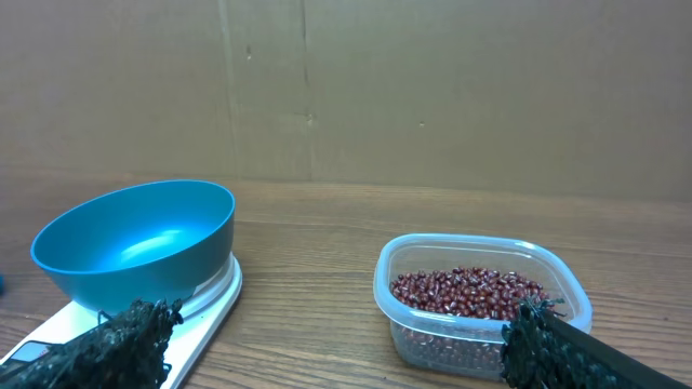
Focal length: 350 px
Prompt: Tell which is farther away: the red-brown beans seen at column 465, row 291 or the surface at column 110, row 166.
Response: surface at column 110, row 166

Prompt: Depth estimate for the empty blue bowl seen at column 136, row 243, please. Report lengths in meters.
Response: 0.385

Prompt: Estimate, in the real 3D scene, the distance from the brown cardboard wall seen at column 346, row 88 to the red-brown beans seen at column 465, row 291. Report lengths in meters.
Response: 0.388

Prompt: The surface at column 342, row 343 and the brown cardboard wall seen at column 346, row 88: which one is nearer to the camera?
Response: surface at column 342, row 343

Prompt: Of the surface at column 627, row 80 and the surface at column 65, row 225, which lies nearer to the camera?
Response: surface at column 65, row 225

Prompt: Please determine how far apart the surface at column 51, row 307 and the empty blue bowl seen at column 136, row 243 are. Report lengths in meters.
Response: 0.103

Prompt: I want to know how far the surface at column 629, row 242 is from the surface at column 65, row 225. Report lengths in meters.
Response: 0.646

